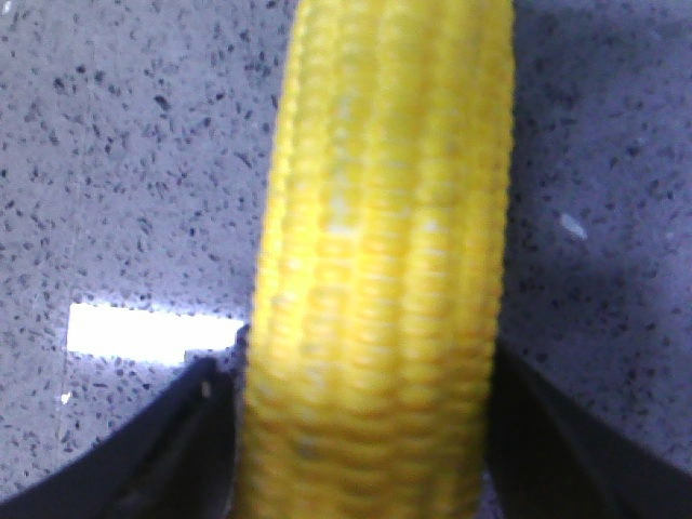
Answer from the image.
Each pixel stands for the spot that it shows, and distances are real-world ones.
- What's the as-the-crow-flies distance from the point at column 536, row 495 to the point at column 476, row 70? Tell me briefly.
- Approximately 6.5 centimetres.
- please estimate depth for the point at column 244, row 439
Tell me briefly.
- 9.1 centimetres.
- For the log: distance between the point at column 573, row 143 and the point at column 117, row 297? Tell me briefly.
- Close to 12.1 centimetres.
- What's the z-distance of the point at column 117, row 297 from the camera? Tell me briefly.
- Approximately 13.8 centimetres.
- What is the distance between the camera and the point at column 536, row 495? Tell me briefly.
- Approximately 6.4 centimetres.
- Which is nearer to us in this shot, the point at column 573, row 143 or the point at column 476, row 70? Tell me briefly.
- Closer: the point at column 476, row 70
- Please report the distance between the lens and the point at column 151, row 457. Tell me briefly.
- Approximately 7.4 centimetres.
